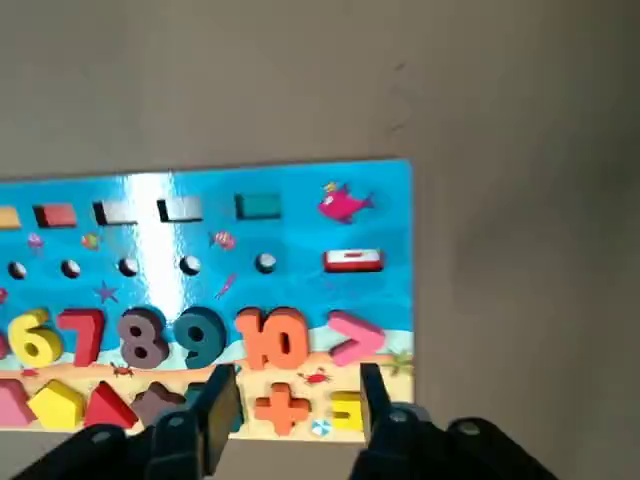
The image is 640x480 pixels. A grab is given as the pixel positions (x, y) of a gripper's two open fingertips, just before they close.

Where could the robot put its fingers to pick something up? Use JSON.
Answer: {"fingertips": [[138, 290], [148, 381]]}

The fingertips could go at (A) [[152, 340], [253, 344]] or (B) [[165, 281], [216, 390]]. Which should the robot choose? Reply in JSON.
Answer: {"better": "B", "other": "blocked"}

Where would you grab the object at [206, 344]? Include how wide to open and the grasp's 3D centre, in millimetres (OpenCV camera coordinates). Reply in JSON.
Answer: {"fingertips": [[173, 293], [223, 375]], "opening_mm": 61, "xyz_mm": [-74, 57, 234]}

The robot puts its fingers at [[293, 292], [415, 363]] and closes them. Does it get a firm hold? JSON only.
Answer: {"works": true}

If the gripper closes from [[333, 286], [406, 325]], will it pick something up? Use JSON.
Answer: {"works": false, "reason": "misses"}

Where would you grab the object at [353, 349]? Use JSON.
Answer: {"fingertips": [[316, 313], [389, 351]]}

